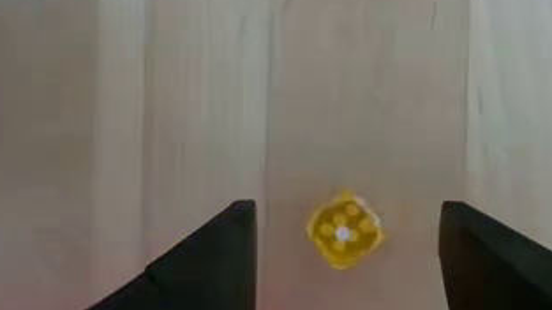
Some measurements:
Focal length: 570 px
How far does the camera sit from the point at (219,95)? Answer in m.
0.138 m
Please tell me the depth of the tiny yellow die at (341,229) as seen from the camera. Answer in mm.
130 mm
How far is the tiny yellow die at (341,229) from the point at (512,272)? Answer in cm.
5.5 cm
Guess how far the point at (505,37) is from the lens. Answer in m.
0.126 m
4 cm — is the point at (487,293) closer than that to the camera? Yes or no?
No
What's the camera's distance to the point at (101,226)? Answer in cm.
14.5 cm
